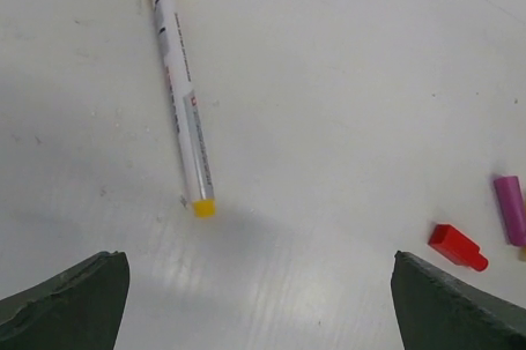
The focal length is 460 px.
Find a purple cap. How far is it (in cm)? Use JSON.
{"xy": [506, 185], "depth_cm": 25.6}
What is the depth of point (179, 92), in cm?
20.2
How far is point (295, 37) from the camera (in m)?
0.225
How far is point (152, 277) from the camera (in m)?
0.199
